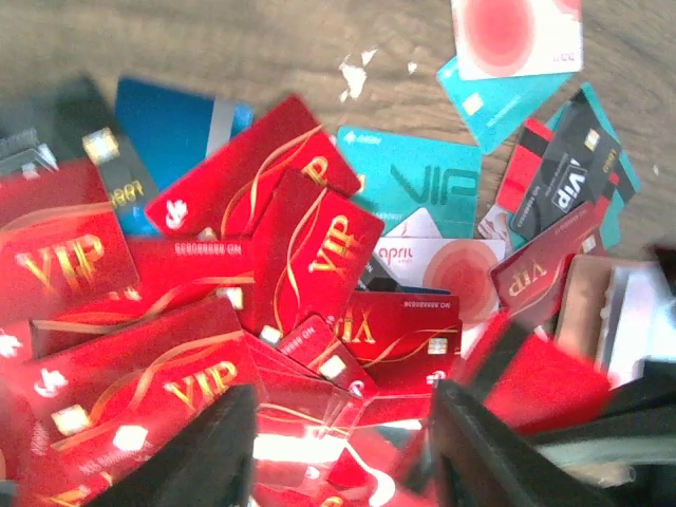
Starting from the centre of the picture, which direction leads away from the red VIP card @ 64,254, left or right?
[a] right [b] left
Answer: [a] right
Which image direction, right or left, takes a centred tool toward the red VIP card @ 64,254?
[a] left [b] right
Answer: [a] left
